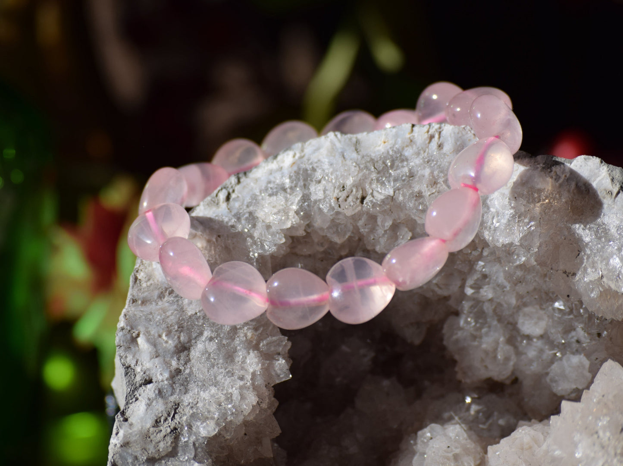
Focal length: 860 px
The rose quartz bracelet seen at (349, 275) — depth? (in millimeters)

140mm

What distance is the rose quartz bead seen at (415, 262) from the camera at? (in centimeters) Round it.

14cm

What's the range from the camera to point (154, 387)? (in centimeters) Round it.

15cm

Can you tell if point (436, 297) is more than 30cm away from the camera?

No

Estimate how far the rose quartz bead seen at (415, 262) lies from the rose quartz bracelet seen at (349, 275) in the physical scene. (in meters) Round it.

0.01m

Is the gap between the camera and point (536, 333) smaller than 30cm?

Yes

